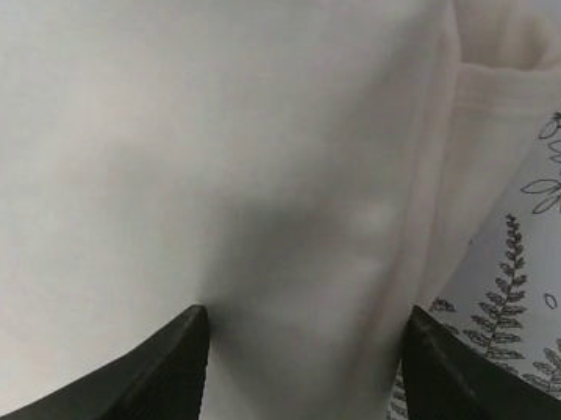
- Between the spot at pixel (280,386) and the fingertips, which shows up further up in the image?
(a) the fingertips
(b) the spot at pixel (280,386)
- (a)
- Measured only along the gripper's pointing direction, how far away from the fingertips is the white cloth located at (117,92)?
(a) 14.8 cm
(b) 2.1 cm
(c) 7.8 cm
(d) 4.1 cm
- (d)
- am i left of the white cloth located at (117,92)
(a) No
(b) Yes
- (a)
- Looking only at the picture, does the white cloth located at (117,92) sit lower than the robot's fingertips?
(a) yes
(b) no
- (b)
